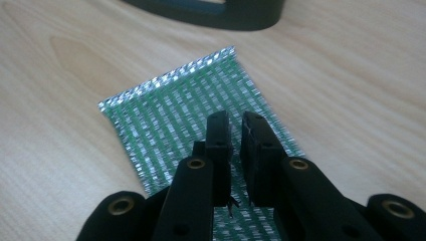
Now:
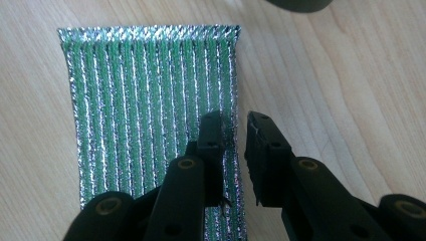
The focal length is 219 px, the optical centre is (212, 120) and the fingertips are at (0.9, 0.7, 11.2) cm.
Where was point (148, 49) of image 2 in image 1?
[175, 85]
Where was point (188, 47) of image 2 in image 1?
[204, 72]
